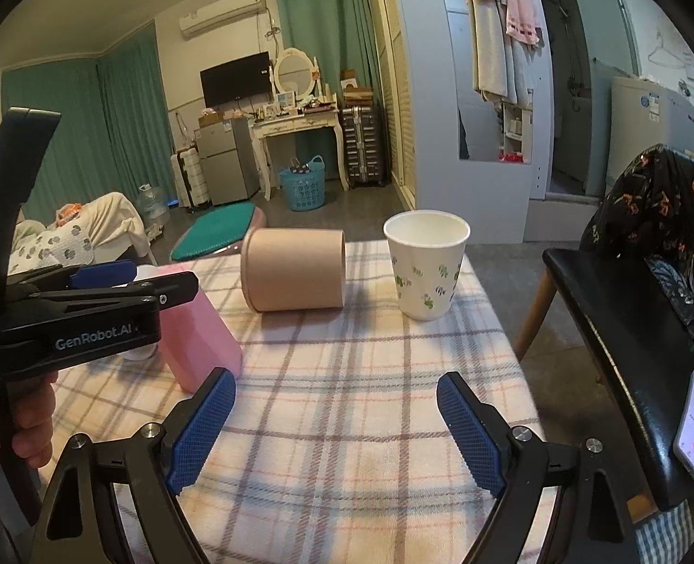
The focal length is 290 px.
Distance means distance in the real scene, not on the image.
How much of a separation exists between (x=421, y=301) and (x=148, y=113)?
3.717 m

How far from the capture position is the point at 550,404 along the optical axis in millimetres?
636

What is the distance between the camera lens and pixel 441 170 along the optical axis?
119.5 cm

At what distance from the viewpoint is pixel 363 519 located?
0.399 feet

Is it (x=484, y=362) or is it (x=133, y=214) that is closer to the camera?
(x=484, y=362)

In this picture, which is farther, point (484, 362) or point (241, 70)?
point (241, 70)

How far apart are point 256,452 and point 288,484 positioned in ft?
0.112

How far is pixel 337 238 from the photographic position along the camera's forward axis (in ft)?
0.822

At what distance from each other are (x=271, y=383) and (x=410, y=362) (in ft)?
0.368

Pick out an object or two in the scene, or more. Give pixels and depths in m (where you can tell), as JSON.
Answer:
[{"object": "pink cup", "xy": [200, 340], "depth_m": 0.190}, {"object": "black chair", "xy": [617, 335]}]

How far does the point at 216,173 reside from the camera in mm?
2374

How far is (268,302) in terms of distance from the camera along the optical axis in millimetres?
256

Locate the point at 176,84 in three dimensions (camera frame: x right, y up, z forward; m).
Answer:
(-1.790, 2.159, 2.134)

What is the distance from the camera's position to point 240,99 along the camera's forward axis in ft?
7.460

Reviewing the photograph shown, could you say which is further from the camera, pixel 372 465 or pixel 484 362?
pixel 484 362

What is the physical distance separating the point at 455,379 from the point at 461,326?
0.507 feet

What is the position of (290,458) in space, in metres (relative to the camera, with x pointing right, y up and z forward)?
(-0.036, -0.115, 0.159)

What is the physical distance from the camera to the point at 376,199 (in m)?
2.127
